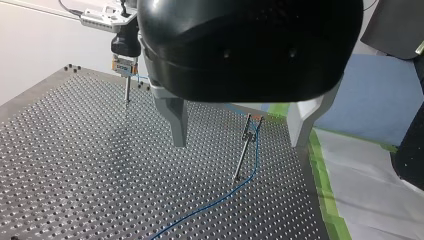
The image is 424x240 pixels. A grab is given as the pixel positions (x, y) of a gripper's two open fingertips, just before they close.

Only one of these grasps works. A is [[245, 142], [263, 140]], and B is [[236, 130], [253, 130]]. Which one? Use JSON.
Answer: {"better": "B", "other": "misses"}

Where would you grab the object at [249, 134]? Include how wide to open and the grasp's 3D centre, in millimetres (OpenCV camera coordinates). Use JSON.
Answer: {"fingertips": [[241, 126], [253, 132]], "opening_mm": 29, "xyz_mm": [68, -1, 647]}

